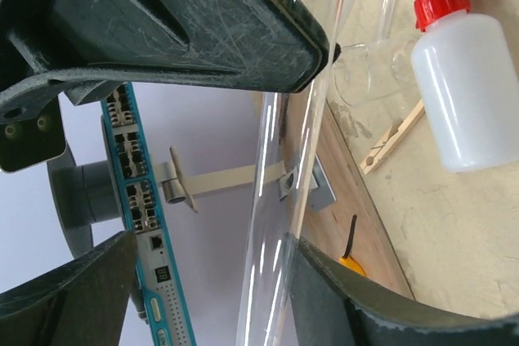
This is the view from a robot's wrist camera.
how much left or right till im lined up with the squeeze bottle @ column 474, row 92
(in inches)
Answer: About 7.0 in right, I think.
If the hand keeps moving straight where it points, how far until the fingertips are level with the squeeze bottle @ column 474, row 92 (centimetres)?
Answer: Roughly 12.6 cm ahead of the tips.
